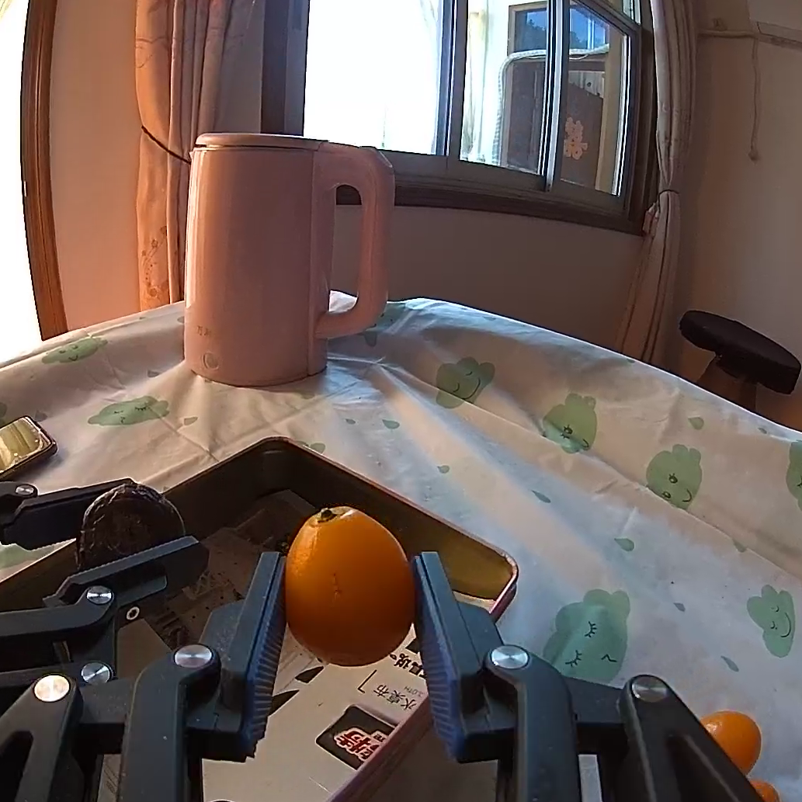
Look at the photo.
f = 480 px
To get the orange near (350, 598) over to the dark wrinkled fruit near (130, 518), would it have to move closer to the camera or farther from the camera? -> farther
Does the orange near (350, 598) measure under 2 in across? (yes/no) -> Yes
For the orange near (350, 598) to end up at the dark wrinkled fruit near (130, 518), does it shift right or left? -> left
